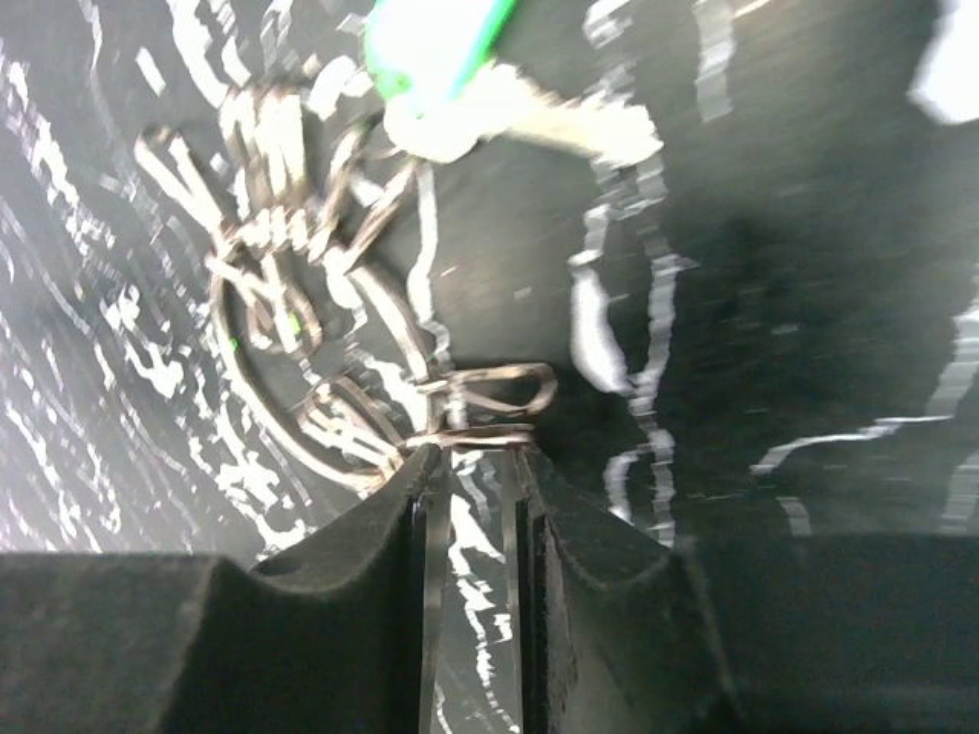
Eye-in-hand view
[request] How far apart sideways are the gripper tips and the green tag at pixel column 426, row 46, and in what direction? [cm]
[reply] left: 0.3
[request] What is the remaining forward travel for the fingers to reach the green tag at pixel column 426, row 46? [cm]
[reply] 3.5
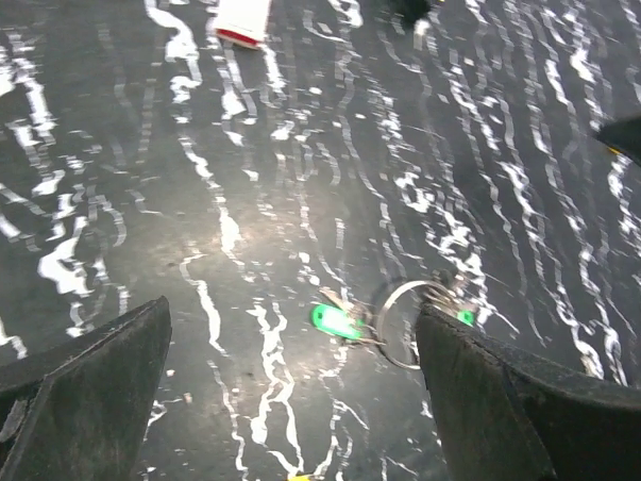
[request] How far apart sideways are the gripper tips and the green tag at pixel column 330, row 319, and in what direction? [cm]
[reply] right: 3.3
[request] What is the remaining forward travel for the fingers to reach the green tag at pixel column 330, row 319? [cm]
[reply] 11.2
